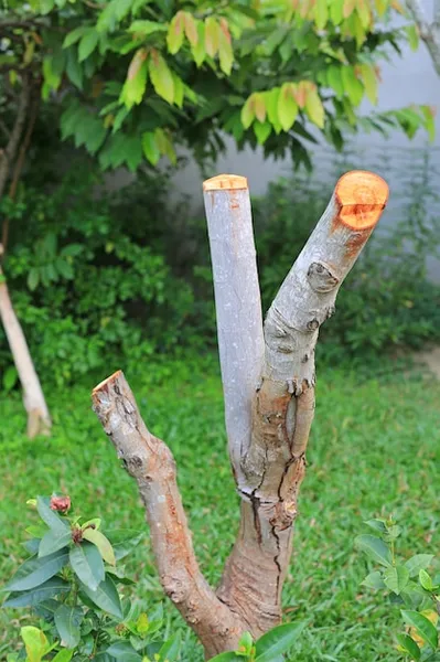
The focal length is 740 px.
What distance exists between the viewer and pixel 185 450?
358 centimetres

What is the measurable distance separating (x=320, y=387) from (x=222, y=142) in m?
1.59

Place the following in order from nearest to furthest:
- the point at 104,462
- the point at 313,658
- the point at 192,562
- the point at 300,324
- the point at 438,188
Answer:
the point at 300,324
the point at 192,562
the point at 313,658
the point at 104,462
the point at 438,188

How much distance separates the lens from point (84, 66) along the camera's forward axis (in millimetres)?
3268

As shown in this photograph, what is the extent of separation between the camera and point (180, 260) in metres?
5.77

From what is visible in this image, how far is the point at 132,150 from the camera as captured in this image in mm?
3254

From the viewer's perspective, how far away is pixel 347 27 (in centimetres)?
286

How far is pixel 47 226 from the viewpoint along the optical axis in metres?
4.39

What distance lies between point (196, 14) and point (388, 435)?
7.14ft

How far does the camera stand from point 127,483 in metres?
3.29

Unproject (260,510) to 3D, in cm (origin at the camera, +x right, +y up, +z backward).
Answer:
(9, -40, -165)

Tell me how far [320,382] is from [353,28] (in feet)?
7.88

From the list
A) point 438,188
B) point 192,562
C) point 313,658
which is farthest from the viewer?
point 438,188

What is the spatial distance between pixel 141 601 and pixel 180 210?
366 cm

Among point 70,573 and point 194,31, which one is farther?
point 194,31

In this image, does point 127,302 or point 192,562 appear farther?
point 127,302

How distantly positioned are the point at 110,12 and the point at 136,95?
30cm

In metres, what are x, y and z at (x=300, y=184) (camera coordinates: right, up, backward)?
(0.61, 1.11, -5.64)

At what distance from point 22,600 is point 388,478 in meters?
2.20

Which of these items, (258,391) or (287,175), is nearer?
(258,391)

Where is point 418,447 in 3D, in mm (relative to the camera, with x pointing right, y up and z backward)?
(960, -563, -3588)

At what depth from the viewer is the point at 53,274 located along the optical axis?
13.7 feet

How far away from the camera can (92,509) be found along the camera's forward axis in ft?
9.99
